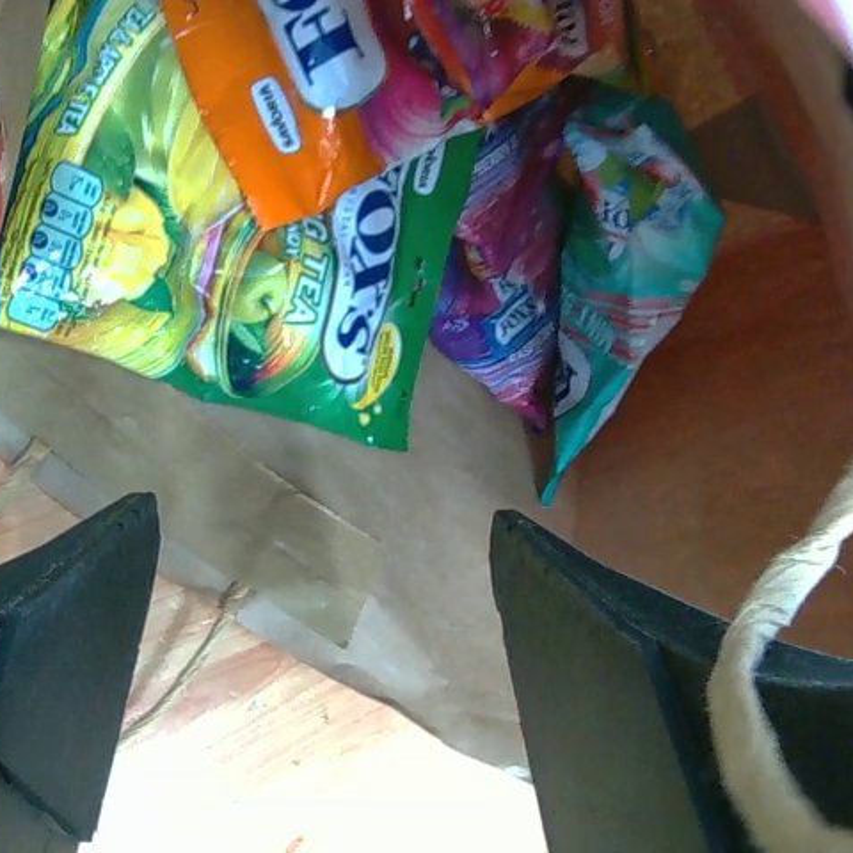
To grasp the green packet seen at x=134, y=258, the jaws have to slide left.
The axial distance from the jaws to the green packet seen at x=134, y=258 is 7.1 centimeters.
